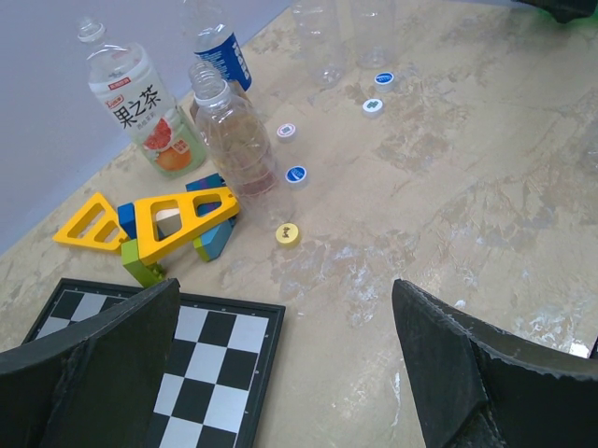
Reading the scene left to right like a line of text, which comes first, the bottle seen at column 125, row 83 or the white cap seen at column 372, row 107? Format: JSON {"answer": "the bottle"}
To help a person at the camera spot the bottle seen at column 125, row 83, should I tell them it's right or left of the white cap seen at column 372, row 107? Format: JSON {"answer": "left"}
